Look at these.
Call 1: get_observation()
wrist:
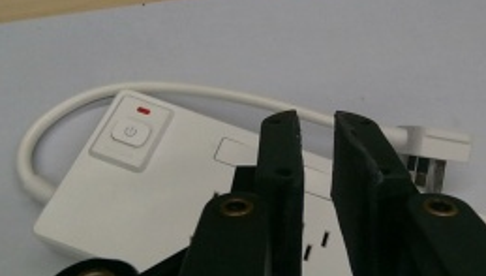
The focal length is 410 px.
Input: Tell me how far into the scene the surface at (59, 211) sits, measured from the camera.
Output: 0.194 meters
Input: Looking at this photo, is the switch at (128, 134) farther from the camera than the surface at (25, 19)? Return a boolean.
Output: false
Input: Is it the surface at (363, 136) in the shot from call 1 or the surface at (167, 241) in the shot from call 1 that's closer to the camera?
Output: the surface at (363, 136) in the shot from call 1
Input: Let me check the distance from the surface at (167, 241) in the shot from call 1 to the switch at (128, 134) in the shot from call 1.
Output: 0.058 meters
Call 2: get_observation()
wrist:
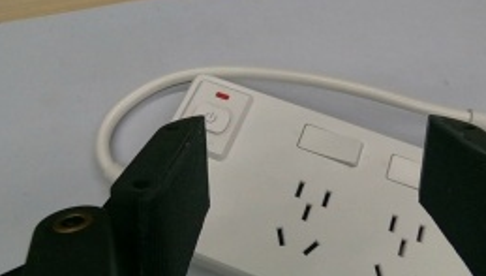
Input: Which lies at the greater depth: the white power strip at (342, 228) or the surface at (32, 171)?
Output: the surface at (32, 171)
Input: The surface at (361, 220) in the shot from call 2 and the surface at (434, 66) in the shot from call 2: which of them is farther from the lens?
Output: the surface at (434, 66) in the shot from call 2
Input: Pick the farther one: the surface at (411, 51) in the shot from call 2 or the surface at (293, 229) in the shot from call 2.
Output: the surface at (411, 51) in the shot from call 2
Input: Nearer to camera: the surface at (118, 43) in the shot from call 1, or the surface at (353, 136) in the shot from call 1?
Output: the surface at (353, 136) in the shot from call 1
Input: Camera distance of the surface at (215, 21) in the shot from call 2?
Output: 0.261 meters
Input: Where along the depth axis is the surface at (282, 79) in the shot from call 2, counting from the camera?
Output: 0.220 meters
